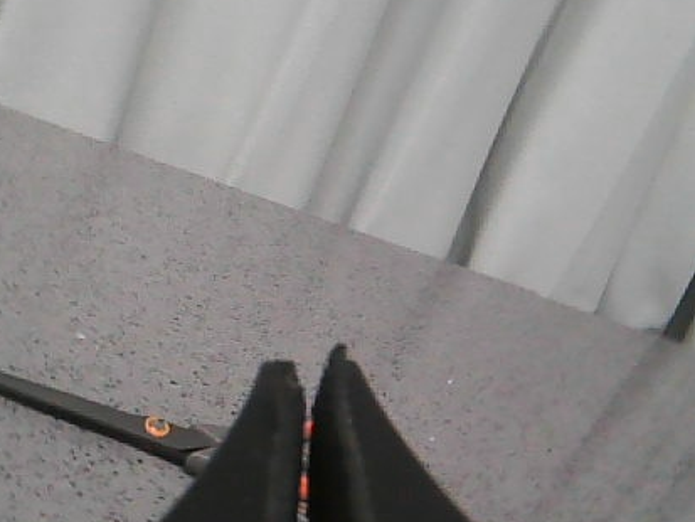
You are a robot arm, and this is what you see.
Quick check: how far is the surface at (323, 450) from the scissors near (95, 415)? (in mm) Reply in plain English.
Around 265 mm.
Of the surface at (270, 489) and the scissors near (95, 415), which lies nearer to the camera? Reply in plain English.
The surface at (270, 489), I think.
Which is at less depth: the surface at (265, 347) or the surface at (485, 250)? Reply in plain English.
That would be the surface at (265, 347).
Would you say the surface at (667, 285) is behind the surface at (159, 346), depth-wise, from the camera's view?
yep
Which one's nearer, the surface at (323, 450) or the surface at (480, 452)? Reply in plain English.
That's the surface at (323, 450).
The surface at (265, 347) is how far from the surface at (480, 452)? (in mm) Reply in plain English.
Somewhere around 129 mm.
